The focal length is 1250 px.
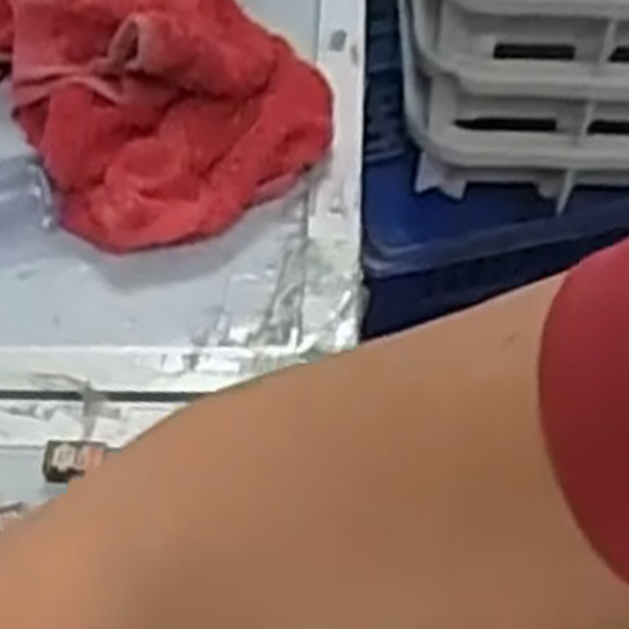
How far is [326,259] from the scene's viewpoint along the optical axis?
585 millimetres

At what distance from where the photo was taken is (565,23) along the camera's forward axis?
31.58 inches

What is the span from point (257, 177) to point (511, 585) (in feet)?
1.196

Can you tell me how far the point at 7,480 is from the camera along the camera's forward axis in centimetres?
50.7

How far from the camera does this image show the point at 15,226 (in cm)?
59.5

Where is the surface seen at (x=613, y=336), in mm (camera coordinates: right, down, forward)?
(54, 5, 238)

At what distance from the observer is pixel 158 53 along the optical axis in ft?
1.856

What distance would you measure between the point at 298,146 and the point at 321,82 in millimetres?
64

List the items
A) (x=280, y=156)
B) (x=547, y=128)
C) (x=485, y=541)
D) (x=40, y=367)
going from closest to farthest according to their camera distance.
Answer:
1. (x=485, y=541)
2. (x=40, y=367)
3. (x=280, y=156)
4. (x=547, y=128)

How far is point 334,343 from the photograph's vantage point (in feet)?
1.843

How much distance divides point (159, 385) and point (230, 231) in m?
0.094

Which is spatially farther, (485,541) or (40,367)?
(40,367)

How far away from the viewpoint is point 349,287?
0.576 m

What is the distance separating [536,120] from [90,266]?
392 millimetres

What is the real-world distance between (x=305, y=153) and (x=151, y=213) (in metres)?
0.085

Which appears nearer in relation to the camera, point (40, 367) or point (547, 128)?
point (40, 367)

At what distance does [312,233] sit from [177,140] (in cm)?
7.6

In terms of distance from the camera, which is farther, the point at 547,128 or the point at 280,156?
the point at 547,128

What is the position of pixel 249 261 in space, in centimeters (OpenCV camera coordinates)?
(-3.1, -2.4, 58.9)

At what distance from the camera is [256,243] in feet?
1.956

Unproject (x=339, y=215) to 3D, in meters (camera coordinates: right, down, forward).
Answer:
(0.011, -0.046, 0.604)

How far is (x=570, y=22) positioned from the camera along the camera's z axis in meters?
0.800

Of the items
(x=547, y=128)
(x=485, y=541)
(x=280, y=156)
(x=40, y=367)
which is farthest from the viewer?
(x=547, y=128)
